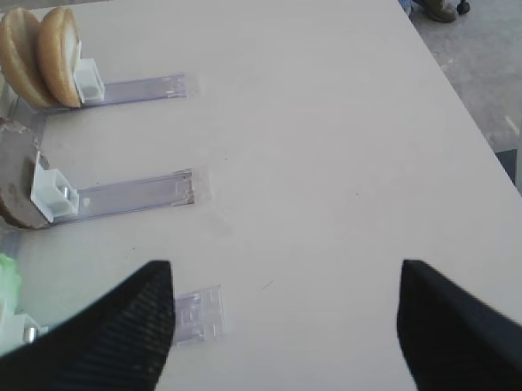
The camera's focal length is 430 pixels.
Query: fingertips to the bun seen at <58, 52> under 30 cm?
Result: No.
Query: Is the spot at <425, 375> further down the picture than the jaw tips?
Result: Yes.
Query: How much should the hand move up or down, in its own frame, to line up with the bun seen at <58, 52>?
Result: Up 4.5 cm.
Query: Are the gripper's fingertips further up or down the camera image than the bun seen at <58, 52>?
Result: Down.
